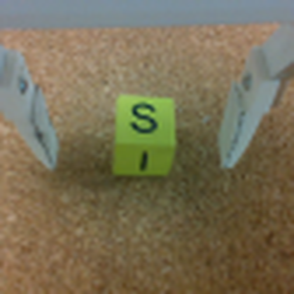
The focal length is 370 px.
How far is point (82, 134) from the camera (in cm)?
24.3
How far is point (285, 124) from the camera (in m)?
0.259
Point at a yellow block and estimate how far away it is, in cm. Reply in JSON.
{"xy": [145, 134], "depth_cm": 20.1}
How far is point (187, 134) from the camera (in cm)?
24.8
